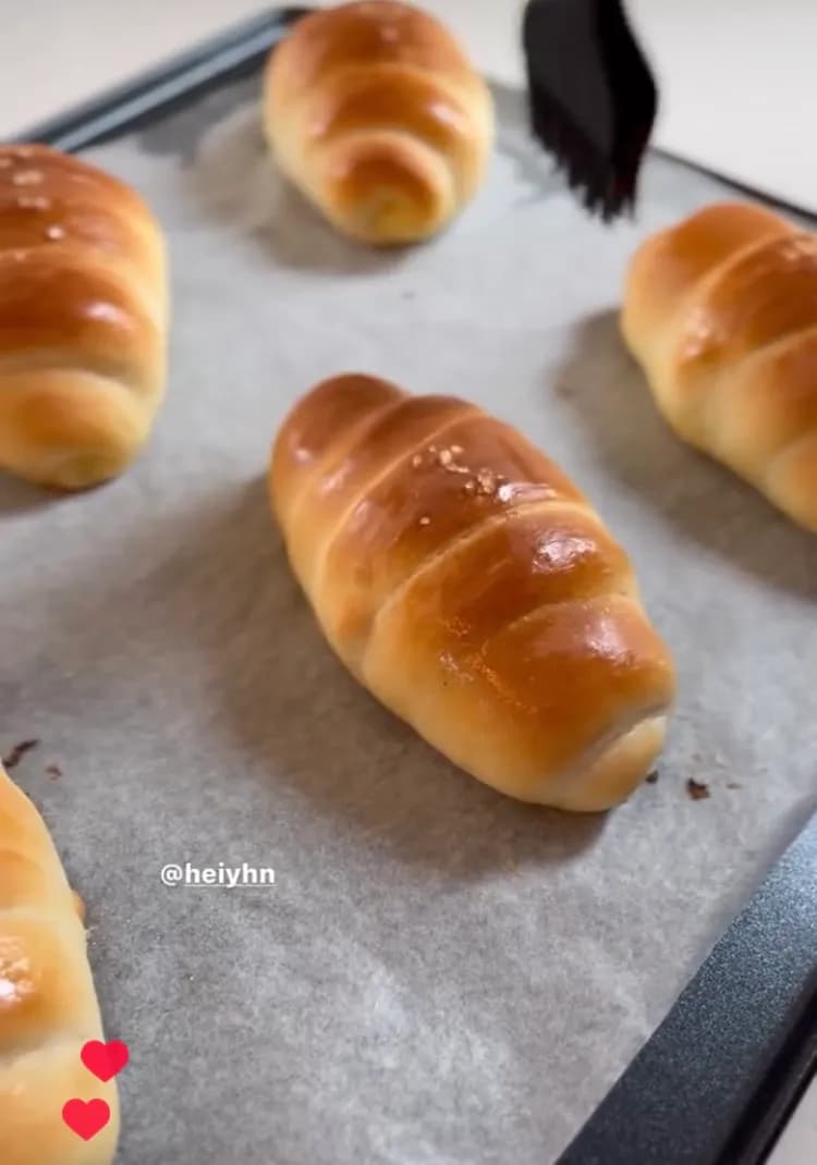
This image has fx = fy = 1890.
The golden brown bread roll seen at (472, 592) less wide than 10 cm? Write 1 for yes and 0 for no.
1
